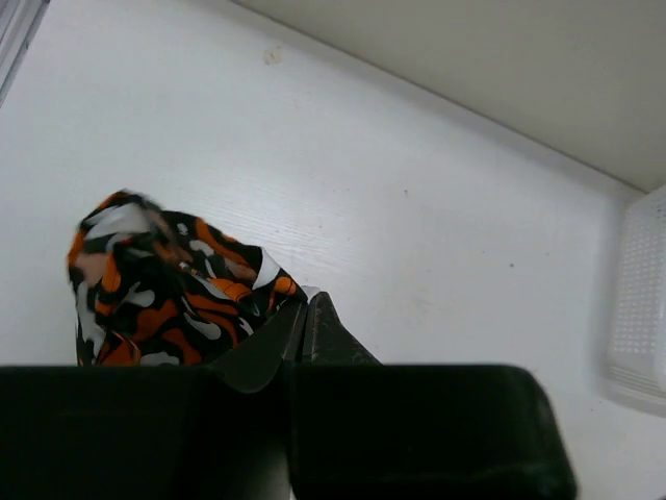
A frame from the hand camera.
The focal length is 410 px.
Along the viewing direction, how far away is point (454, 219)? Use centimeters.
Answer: About 61.0 cm.
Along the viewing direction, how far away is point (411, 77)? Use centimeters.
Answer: About 60.1 cm.
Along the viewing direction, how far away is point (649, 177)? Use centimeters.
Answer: About 69.2 cm.
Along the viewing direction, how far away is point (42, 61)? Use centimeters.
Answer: About 47.3 cm.
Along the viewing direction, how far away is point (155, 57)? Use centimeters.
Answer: About 51.0 cm.
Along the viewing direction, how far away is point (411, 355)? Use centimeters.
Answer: About 56.6 cm.
